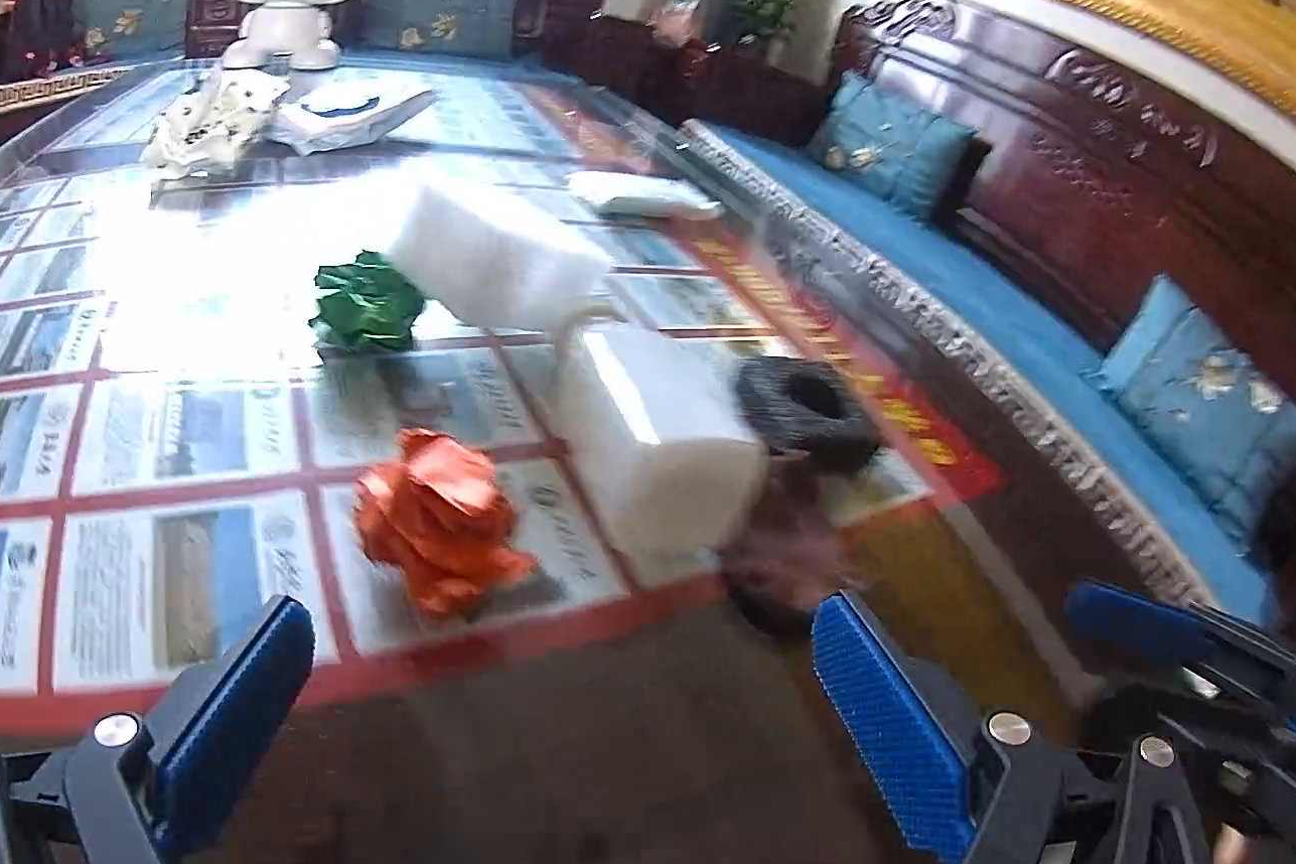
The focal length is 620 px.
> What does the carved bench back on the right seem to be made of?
Dark, polished wood
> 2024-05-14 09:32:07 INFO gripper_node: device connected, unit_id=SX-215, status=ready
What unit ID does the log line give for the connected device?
SX-215
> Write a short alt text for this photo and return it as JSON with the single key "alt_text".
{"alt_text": "Gripper jaws with blue pads in front of a glossy table scattered with crumpled items and white blocks, beside a carved wooden bench"}
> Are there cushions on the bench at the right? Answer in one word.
Yes
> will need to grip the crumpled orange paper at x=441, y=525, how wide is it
~4.8 centimetres.
